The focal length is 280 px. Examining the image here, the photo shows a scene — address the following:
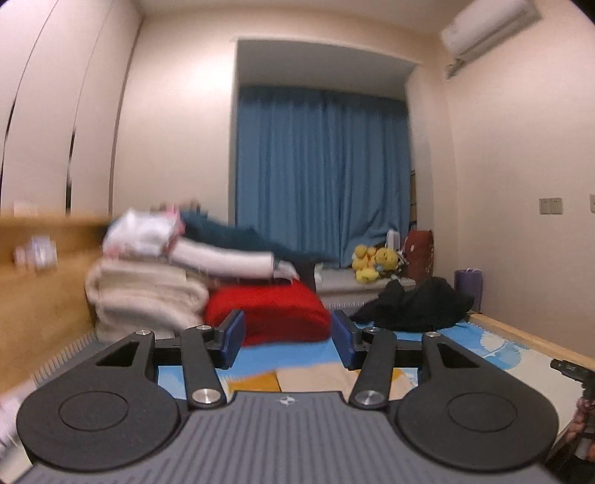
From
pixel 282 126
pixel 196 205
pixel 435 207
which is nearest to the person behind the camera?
pixel 196 205

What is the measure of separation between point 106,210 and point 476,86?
2.78m

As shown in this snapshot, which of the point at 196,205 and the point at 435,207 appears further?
the point at 435,207

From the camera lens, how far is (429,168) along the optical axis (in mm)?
1912

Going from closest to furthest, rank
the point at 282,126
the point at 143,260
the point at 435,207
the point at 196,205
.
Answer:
the point at 143,260
the point at 196,205
the point at 435,207
the point at 282,126

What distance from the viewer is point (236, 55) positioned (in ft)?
5.36

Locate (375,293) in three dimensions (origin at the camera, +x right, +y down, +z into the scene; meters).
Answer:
(0.582, 0.297, 1.862)

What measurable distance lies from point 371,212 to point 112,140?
7.546 feet

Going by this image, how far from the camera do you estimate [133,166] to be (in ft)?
5.22

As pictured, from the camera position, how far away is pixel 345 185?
252.0cm

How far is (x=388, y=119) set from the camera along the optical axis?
252.3 cm

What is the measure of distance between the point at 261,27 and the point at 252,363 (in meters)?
2.24

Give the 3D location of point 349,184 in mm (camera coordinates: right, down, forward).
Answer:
(532, -616, 2514)

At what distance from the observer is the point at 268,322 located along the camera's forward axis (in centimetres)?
120.4

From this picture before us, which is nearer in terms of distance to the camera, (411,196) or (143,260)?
(143,260)

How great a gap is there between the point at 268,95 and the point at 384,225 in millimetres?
1691

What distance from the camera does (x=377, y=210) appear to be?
2593mm

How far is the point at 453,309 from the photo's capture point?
1.32 meters

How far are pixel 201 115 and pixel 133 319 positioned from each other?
4.349 feet

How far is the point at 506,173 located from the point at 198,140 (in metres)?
2.04

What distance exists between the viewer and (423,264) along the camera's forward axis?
6.186 ft

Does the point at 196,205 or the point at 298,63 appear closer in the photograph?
the point at 196,205

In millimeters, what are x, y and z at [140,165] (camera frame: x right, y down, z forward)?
(-1010, -566, 1598)
